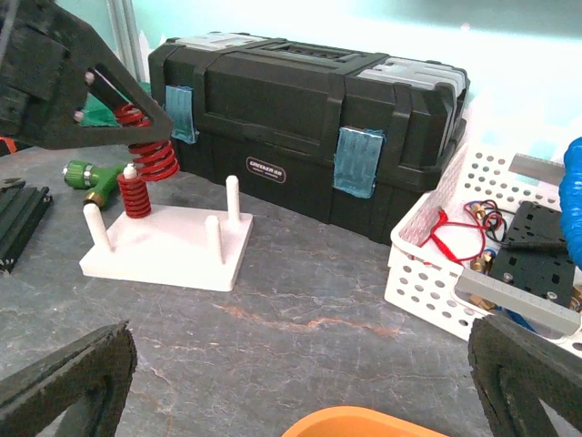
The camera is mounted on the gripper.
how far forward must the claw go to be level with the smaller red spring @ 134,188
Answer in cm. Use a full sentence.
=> Along the tool axis, the smaller red spring @ 134,188 sits beyond the tool tip by 29.5cm.
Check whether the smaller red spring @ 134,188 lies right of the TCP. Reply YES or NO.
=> NO
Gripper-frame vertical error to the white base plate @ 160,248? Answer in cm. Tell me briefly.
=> It's 12.8cm down.
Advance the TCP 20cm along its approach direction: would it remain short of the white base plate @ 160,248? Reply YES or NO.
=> YES
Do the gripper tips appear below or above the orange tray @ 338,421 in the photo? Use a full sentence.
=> In the photo, the gripper tips are above the orange tray @ 338,421.
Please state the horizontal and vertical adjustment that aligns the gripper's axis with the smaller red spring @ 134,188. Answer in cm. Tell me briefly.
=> The gripper should go 18.1cm left and 7.8cm down.
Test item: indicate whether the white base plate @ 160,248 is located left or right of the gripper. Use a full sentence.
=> Compared with the jaws, the white base plate @ 160,248 is off to the left.
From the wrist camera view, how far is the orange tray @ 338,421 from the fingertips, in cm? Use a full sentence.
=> From the fingertips, the distance to the orange tray @ 338,421 comes to 12.7cm.
